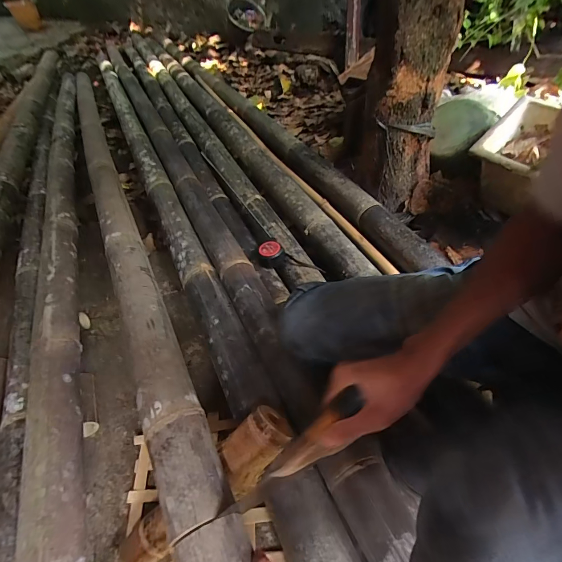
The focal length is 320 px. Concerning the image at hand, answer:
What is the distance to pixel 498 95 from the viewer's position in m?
1.145

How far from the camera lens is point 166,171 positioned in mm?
1185

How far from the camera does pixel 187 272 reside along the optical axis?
0.812 metres

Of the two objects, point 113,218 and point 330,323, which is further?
point 113,218

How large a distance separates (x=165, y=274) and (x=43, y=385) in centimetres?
42.2

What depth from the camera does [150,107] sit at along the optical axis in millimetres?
1563

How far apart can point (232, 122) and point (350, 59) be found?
2.611 feet

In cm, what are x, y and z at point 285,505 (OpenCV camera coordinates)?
(0.7, 33.5, 48.3)

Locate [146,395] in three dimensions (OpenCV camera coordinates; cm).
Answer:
(-20.5, 17.5, 49.4)

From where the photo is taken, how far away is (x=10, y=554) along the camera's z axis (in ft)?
1.580

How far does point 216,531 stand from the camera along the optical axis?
0.374 metres

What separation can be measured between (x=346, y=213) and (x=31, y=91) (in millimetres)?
1625

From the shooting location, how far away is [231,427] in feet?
2.171

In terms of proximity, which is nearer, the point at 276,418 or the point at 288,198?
the point at 276,418

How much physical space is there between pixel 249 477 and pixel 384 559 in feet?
0.660

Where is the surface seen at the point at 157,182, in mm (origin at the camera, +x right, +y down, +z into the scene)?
(-426, -341, 1120)

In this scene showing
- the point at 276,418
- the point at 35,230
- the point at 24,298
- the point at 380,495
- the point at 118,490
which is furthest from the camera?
the point at 35,230

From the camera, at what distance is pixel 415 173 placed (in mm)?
995

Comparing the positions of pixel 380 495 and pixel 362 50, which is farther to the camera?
pixel 362 50

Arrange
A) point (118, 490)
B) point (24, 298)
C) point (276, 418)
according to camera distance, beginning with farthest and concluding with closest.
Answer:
point (24, 298)
point (118, 490)
point (276, 418)

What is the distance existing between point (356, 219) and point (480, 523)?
35.76 inches

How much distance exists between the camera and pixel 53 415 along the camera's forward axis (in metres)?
0.566

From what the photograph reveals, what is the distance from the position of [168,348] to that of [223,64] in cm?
236.2
